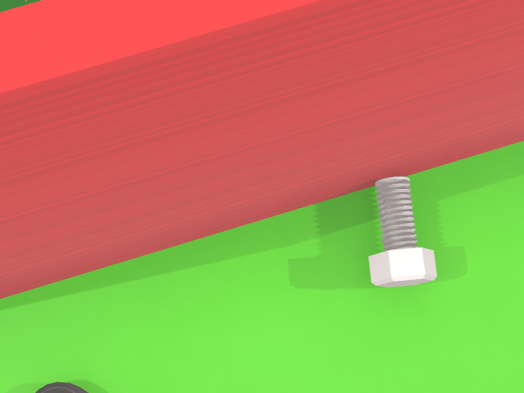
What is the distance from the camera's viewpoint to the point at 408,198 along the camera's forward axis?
305 millimetres

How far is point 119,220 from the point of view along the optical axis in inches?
10.07

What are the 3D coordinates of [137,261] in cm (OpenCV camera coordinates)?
(-4.2, 2.2, 31.4)

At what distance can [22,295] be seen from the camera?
1.024 feet

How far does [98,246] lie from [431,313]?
4.43 inches

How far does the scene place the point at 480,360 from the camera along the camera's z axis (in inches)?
12.03

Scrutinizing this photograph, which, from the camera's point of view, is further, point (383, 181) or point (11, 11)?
point (383, 181)

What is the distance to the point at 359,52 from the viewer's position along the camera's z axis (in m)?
0.18

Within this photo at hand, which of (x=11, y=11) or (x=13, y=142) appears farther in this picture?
(x=13, y=142)

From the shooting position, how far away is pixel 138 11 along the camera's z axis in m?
0.15

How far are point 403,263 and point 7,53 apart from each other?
174mm

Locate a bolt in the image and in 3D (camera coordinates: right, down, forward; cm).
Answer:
(399, 239), at (4.5, 1.4, 30.0)

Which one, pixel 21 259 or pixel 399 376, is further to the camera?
pixel 399 376

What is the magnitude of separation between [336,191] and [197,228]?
4.9 centimetres

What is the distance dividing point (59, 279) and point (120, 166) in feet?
0.38

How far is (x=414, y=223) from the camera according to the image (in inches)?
11.98

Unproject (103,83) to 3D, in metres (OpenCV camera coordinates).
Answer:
(-0.027, -0.019, 0.157)

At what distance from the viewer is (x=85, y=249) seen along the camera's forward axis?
0.28 m
